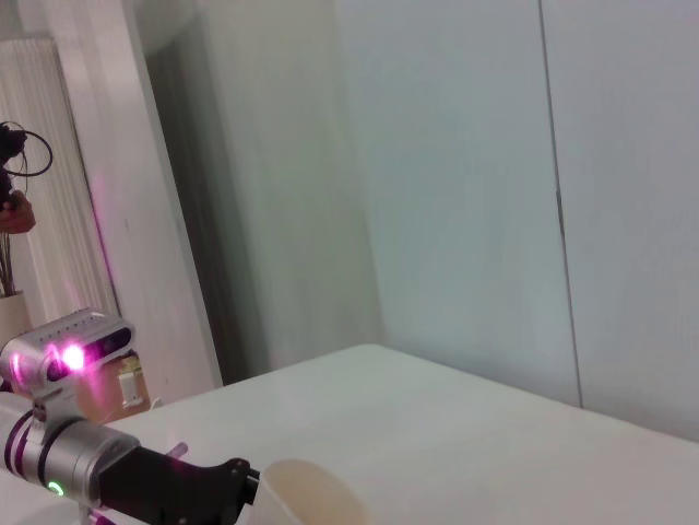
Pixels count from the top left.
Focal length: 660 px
Tell me how far it is between pixel (13, 109) and pixel (264, 34).
1. 20.5 m 2. 5.3 m 3. 10.4 m 4. 2.7 m
Answer:
4
is pixel (377, 114) further away than 0.5 m from cam
1. No 2. Yes
Answer:
2
Can you tell how far pixel (280, 54) is from the camera?
1. 0.8 m 2. 5.6 m 3. 1.5 m 4. 2.9 m
Answer:
3
Compute the depth of pixel (264, 34) in camera coordinates.
1. 2.2 m 2. 1.6 m
Answer:
2
What's the distance to pixel (236, 273) from the camera position?
1. 2.1 m 2. 3.1 m
Answer:
1
Give me the depth of pixel (331, 441).
1. 1.0 m 2. 0.4 m 3. 0.5 m 4. 0.7 m
Answer:
4
How much more depth does pixel (13, 109) have than pixel (683, 497)?
1. 3.1 m 2. 2.1 m
Answer:
1
what's the real distance pixel (377, 114) to pixel (331, 441)
1. 0.5 m 2. 0.8 m
Answer:
1
